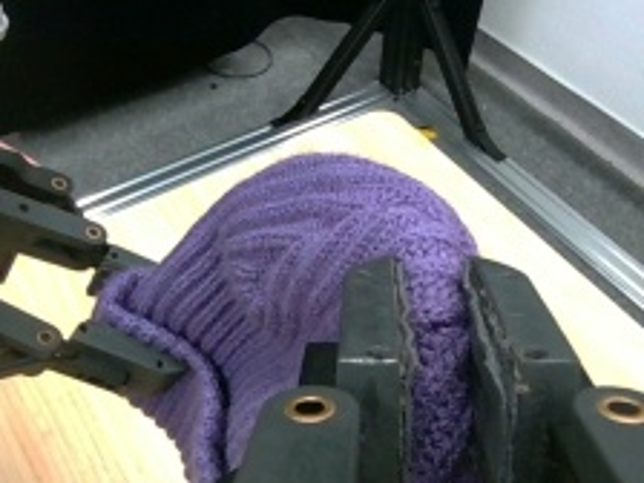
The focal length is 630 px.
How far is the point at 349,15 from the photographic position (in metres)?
1.799

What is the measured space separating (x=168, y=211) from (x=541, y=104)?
1.329 meters

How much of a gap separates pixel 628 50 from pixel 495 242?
109.7 cm

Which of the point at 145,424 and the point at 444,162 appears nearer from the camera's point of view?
the point at 145,424

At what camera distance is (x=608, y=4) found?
1365 millimetres

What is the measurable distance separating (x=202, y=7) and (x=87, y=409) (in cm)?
143.9

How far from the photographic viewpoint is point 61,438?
41.5 centimetres

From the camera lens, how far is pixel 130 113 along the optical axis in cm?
169.2

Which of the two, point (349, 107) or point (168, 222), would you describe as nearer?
point (168, 222)

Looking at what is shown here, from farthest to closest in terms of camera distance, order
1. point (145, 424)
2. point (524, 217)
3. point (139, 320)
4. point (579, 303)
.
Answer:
1. point (524, 217)
2. point (579, 303)
3. point (145, 424)
4. point (139, 320)

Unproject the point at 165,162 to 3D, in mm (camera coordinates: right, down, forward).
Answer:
(-375, -190, 1568)

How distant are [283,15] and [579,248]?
1.075 meters

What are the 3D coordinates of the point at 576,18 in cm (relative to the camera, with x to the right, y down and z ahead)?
(60.4, -52.8, 145.1)

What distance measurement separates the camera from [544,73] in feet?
5.223

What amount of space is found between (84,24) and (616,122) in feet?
4.183

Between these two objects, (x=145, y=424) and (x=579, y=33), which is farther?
(x=579, y=33)

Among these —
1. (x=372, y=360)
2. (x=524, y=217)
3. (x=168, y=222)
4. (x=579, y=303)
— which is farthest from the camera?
(x=524, y=217)

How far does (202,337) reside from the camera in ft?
0.676

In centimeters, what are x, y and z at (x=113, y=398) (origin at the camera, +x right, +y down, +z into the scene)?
(-14.0, 10.7, 43.4)

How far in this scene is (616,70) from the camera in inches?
55.70

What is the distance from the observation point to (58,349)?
7.89 inches

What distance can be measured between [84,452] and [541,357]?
0.396 metres

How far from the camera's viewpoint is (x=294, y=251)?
159mm
